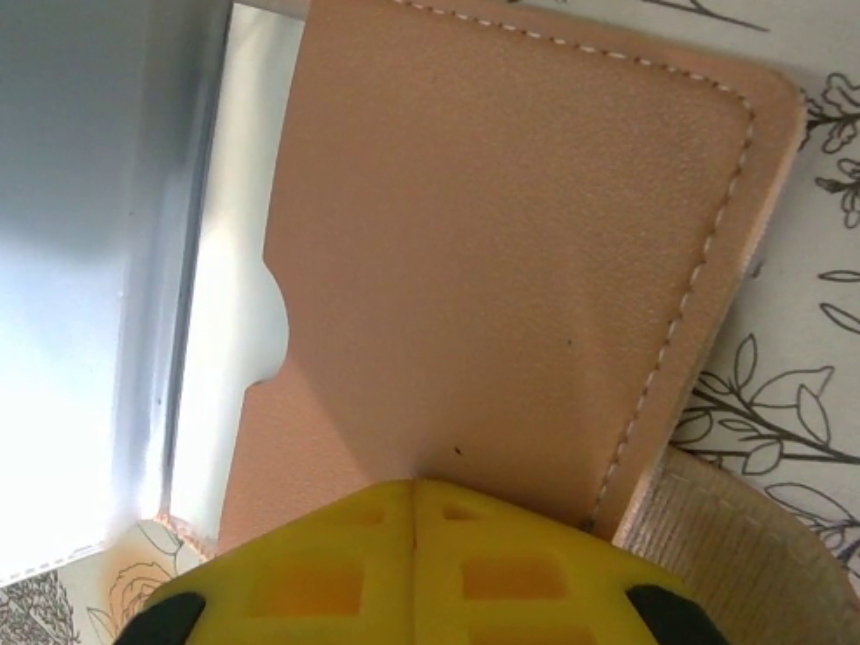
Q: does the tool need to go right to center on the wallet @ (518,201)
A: Yep.
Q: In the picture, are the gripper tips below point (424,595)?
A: Nope.
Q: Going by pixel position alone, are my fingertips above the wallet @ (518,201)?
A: Nope.
